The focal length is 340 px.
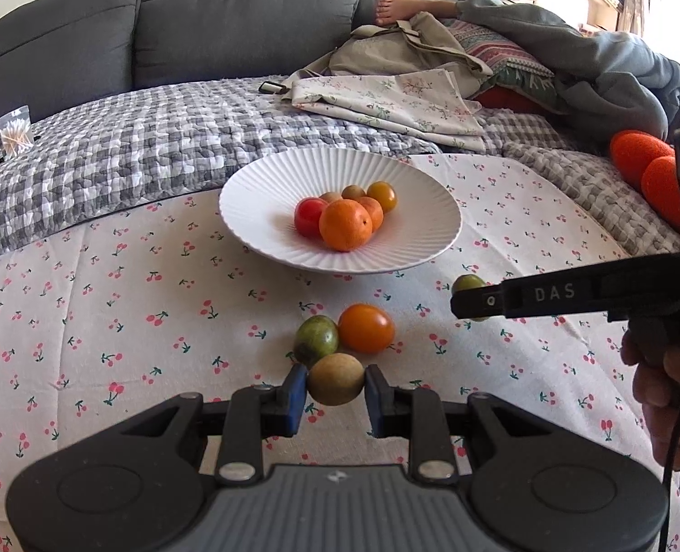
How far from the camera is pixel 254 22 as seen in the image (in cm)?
63.8

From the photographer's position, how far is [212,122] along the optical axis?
38.3 centimetres

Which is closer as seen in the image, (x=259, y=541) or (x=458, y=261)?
(x=259, y=541)

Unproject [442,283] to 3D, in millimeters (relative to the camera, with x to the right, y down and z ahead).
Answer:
(87, 5, 278)

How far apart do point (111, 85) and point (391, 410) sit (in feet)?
3.033

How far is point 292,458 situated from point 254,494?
4.95 inches

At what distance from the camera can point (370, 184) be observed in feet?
1.052

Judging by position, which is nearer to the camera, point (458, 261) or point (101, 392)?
point (101, 392)

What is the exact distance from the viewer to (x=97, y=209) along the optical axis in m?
0.302

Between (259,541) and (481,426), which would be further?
(481,426)

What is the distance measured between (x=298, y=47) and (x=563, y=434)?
0.894 metres

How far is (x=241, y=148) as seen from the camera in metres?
0.370

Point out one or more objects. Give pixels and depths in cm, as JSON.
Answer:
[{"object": "red tomato", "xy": [308, 215], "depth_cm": 28.1}, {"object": "small tan-brown fruit", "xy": [335, 378], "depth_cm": 13.8}, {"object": "white ribbed plate", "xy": [259, 214], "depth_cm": 28.8}, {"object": "green fruit", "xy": [315, 339], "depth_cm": 19.8}, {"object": "grey checked quilt", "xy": [113, 137], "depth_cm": 33.2}, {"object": "cherry-print cloth", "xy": [113, 314], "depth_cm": 22.2}]

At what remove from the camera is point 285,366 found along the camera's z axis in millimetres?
206

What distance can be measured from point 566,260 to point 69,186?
1.887 ft

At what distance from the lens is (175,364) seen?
7.84 inches

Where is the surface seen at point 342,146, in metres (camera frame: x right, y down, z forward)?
(0.004, -0.165, 0.408)

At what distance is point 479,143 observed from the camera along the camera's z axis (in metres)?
0.470
